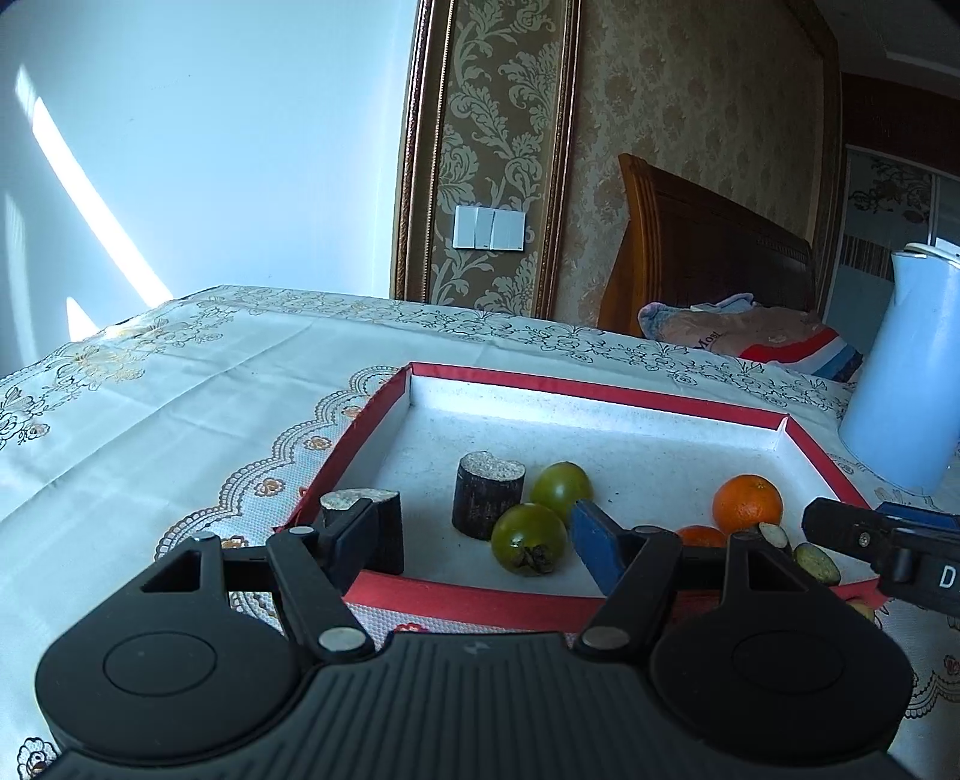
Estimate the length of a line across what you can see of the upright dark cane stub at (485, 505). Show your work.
True span ≈ 4.3 cm
Edges: (480, 539), (493, 455)
Span in the image = √((493 - 480)² + (539 - 455)²) = 85 px
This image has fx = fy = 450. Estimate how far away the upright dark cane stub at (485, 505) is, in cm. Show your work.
Distance from the camera = focal length × true span / span in the image = 450 × 4.3 / 85 = 22.8 cm
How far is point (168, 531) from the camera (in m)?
0.183
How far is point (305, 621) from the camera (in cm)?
6.2
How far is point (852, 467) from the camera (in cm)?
30.3
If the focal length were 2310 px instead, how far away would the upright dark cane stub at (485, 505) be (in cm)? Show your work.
Distance from the camera = focal length × true span / span in the image = 2310 × 4.3 / 85 = 116.9 cm
